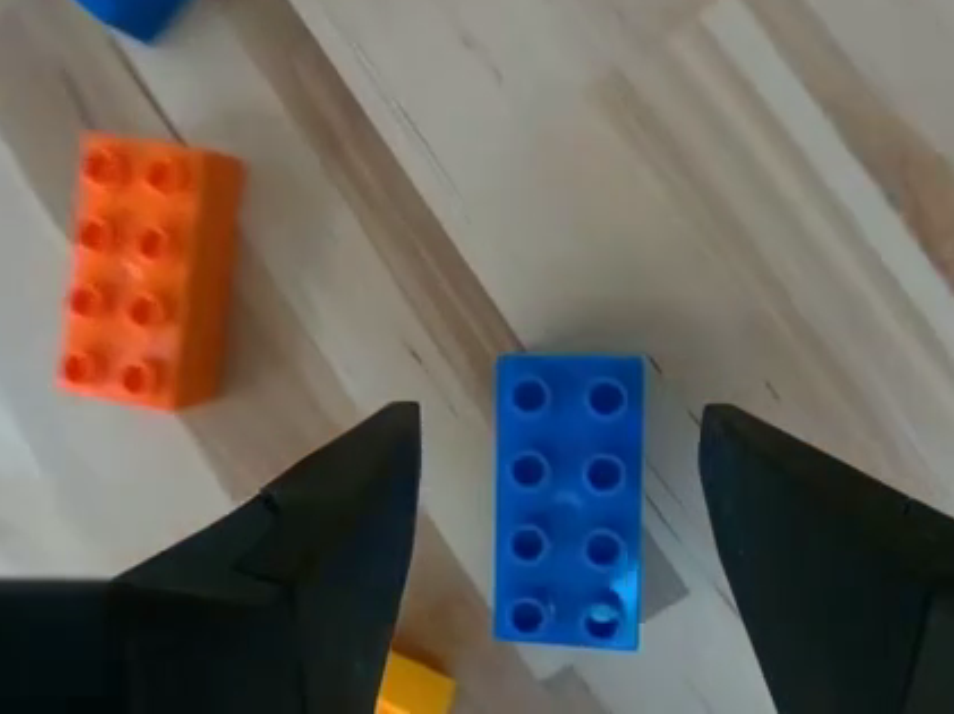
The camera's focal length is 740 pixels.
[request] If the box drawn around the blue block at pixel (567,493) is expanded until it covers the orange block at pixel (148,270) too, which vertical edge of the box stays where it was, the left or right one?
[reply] right
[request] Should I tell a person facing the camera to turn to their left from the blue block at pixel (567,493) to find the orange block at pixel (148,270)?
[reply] no
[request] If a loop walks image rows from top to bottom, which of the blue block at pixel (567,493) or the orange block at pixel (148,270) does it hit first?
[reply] the orange block
